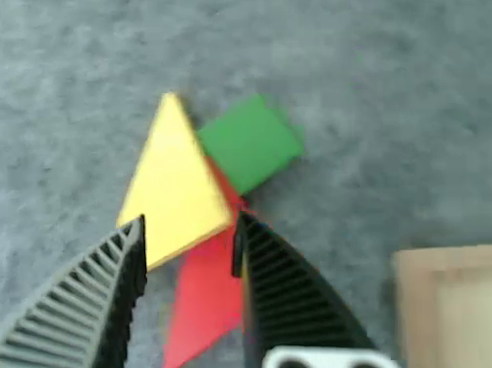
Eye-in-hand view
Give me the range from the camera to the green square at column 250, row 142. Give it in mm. 192 millimeters.
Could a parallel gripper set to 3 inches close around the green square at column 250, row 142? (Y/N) Y.
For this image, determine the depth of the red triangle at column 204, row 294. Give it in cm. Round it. 18 centimeters.
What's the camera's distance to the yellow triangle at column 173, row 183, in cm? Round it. 19 centimeters.
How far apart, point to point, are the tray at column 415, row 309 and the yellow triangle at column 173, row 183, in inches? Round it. 4 inches.
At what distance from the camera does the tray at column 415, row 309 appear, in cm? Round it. 18 centimeters.
